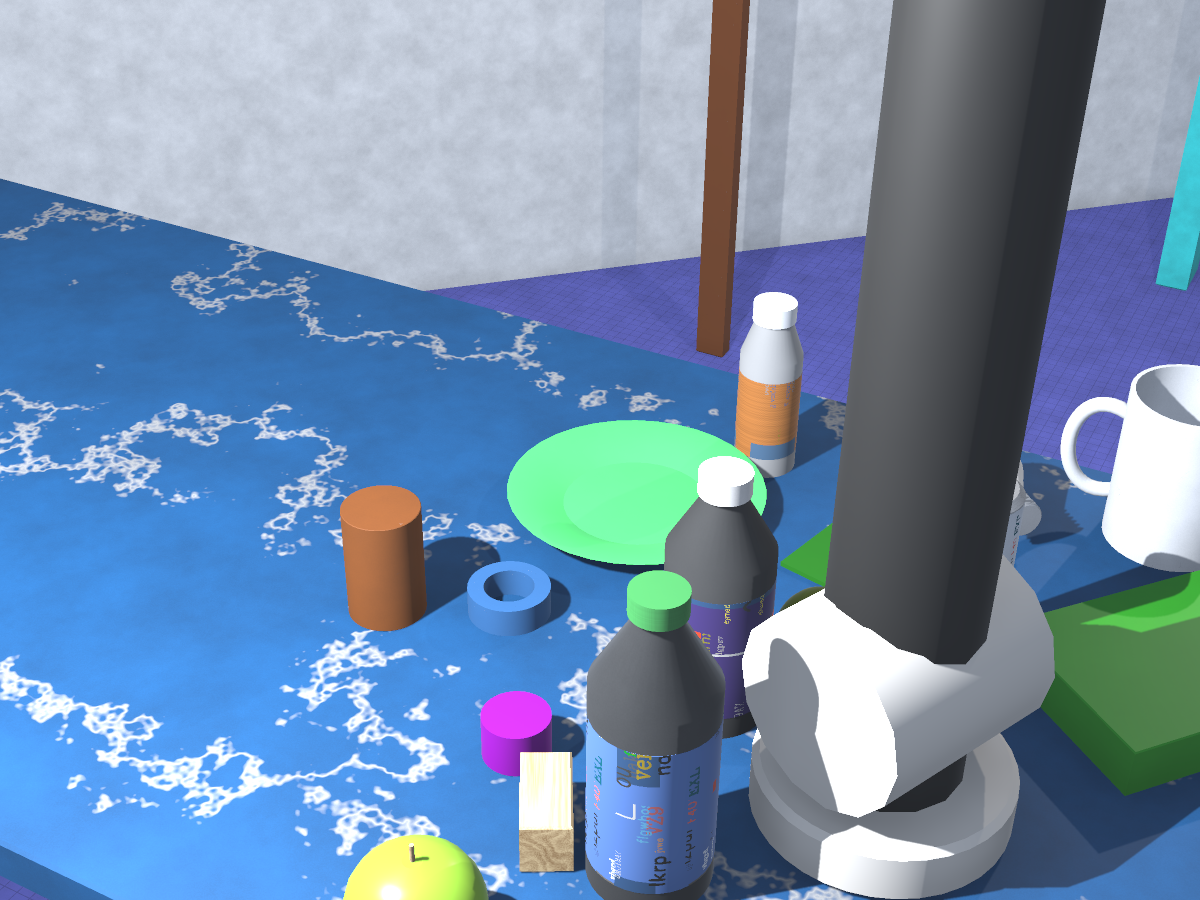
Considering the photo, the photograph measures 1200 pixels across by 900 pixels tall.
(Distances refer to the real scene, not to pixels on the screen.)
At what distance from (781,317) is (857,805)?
0.40 metres

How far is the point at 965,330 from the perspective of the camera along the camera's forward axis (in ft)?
2.30

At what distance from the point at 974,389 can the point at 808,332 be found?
254.6cm

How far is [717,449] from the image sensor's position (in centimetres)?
118.5

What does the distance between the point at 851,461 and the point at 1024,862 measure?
0.26m

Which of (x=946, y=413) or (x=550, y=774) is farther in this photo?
(x=550, y=774)

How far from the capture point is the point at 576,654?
1013 millimetres

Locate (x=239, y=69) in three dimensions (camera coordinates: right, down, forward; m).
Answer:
(-0.657, -0.694, 3.030)

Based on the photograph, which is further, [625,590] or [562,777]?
[625,590]

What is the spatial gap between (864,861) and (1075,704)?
18.4cm

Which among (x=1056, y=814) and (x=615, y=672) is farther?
(x=1056, y=814)

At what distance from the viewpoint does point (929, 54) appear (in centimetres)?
65.0

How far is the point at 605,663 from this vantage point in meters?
0.79

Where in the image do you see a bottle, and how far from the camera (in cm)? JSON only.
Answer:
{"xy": [653, 750], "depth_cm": 78.0}

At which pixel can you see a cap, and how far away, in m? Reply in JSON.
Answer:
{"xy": [514, 730], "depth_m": 0.913}

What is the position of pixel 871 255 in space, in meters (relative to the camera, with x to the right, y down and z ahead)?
(0.117, -0.084, 0.719)

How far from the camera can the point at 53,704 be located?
969 mm

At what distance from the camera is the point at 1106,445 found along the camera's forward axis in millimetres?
2904

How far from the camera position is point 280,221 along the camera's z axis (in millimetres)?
3206
